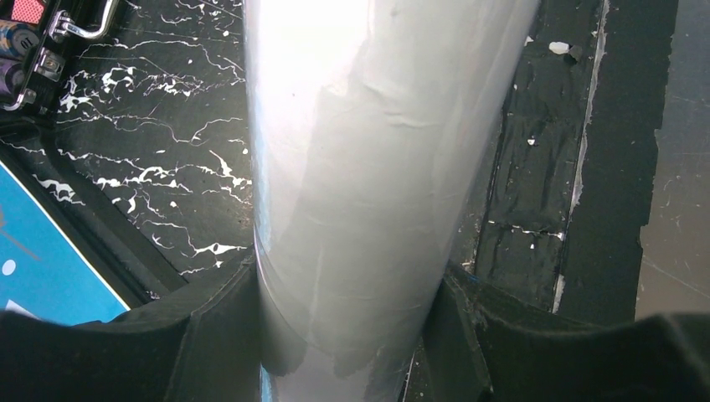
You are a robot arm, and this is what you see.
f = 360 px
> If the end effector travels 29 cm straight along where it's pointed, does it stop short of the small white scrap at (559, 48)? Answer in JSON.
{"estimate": false}
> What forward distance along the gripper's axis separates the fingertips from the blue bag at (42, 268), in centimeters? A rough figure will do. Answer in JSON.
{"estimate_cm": 10}
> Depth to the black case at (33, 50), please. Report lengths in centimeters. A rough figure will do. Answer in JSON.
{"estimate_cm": 38}
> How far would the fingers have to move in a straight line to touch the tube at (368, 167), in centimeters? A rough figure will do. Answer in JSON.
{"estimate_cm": 8}
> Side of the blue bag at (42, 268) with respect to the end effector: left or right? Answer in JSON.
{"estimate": "left"}
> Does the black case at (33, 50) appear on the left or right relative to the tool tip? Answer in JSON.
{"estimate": "left"}
